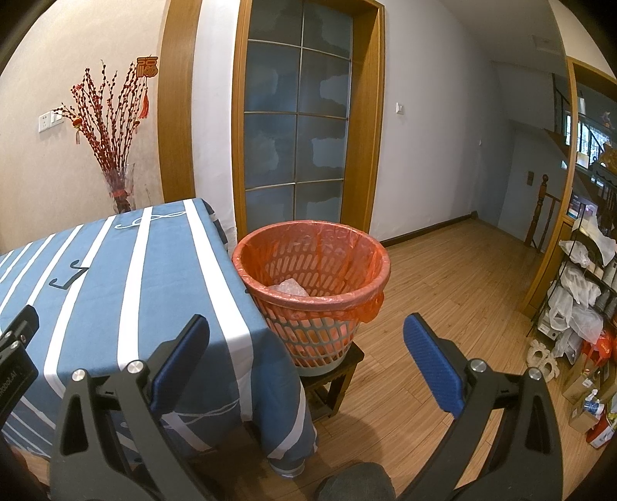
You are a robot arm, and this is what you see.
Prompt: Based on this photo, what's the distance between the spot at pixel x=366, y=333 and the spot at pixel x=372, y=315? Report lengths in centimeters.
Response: roughly 90.1cm

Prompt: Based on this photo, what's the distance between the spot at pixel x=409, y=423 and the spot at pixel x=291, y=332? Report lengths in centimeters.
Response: roughly 82.1cm

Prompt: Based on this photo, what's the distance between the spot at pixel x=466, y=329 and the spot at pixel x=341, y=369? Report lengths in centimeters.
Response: roughly 113.6cm

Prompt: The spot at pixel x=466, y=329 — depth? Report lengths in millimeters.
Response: That's 1173mm.

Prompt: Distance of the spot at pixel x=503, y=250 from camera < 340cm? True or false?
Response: true

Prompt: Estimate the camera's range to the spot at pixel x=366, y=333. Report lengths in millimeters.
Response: Roughly 1196mm.

